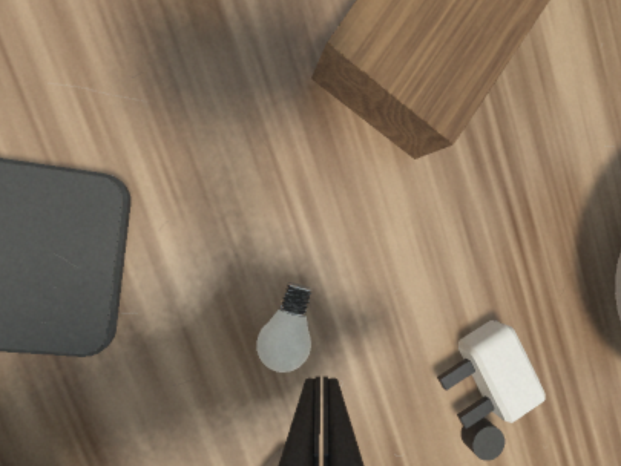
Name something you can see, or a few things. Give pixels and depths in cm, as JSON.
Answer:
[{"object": "block", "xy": [433, 42], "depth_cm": 16.3}, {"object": "cap", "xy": [483, 439], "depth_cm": 20.0}, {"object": "bulb", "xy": [287, 331], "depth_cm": 17.7}, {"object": "plug", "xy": [496, 374], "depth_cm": 19.2}]

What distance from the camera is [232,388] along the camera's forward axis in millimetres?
195

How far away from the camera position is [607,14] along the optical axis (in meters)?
0.22

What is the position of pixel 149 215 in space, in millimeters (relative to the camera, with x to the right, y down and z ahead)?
(-67, -7, 189)

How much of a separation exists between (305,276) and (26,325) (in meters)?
0.11

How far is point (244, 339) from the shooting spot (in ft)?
0.64

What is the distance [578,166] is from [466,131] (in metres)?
0.07

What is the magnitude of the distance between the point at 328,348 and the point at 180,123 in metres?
0.12

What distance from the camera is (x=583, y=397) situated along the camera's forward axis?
22.1cm

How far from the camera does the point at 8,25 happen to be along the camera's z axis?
180mm

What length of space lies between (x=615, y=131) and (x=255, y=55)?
0.19 metres

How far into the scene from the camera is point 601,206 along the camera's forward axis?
220 millimetres

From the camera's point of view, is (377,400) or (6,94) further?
(377,400)

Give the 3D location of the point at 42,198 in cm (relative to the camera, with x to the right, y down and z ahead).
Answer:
(-10.3, -1.3, 17.5)

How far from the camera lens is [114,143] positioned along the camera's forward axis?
18.6 centimetres

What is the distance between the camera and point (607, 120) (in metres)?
0.22
